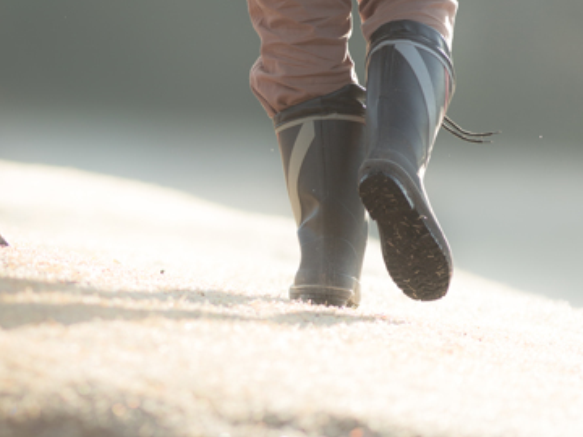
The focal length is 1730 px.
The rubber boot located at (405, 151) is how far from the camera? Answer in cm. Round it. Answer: 235 cm
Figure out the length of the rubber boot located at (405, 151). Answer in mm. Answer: 383 mm
